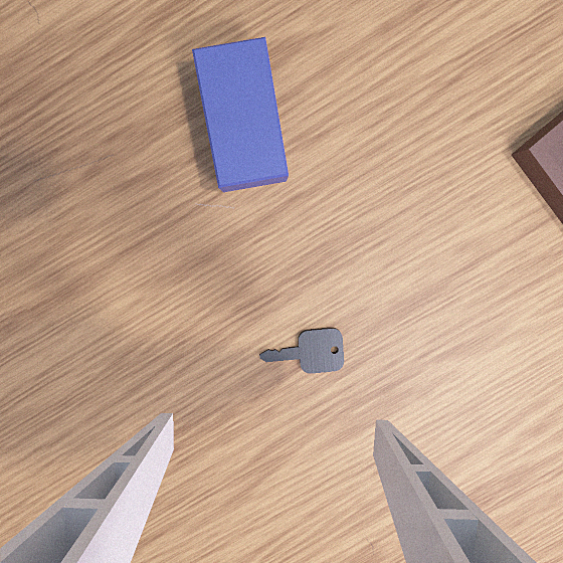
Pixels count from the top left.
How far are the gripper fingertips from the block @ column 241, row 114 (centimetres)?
Around 12.5 cm.

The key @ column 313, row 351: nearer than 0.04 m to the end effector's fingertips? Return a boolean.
False

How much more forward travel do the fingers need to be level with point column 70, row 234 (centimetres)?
Around 6.8 cm.

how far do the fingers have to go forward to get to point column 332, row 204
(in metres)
Around 0.073 m.

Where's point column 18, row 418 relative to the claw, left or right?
Left.

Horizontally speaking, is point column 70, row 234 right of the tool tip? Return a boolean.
False

